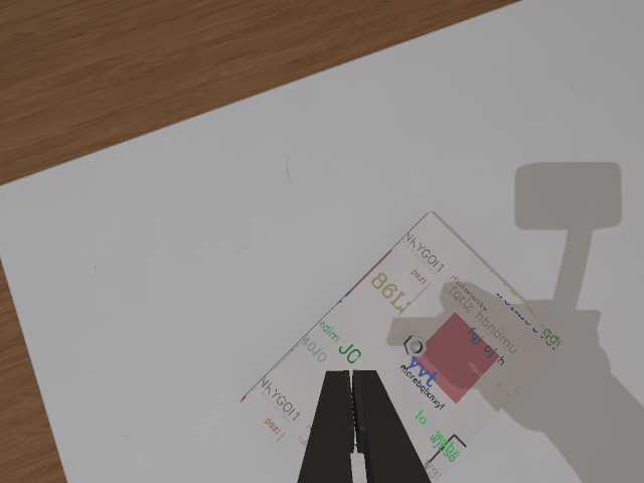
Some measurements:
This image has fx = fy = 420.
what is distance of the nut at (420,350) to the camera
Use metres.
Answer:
0.288
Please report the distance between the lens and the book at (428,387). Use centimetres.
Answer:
28.9
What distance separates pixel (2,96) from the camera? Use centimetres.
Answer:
126.8
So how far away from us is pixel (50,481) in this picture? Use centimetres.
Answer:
112.9
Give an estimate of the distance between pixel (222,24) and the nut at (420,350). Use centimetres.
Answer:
132.3
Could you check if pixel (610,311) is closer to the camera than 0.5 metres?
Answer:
Yes
